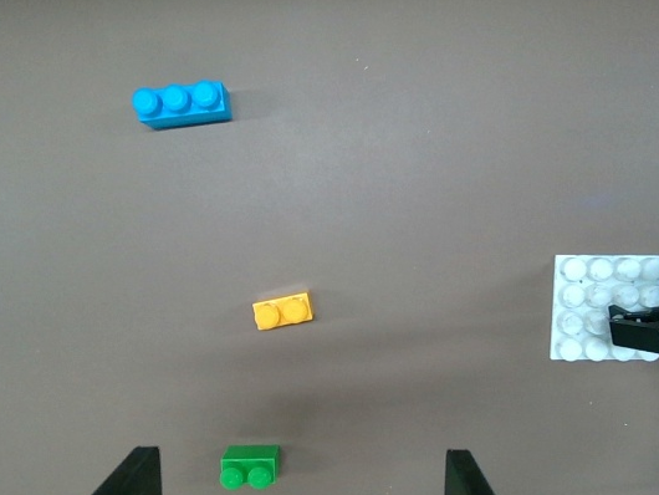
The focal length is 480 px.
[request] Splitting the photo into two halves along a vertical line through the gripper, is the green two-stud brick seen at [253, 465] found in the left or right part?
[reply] left
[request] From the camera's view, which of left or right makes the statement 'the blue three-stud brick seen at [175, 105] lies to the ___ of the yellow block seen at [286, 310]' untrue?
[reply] right
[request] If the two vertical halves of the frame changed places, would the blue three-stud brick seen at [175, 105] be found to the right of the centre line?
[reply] yes
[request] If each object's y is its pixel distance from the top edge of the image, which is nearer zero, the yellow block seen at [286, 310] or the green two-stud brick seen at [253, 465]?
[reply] the yellow block
